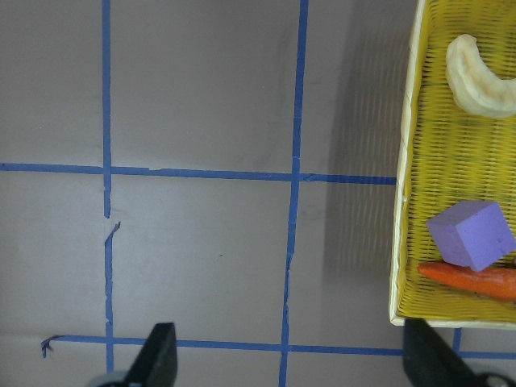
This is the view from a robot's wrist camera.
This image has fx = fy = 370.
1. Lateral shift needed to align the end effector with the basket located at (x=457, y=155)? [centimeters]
Right 23.4 cm
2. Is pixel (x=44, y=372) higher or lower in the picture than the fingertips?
Lower
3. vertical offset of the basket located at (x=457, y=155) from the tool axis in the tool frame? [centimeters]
Up 7.5 cm
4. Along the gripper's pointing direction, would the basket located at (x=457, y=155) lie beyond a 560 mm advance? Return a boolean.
False
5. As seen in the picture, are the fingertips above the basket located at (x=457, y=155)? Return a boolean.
False
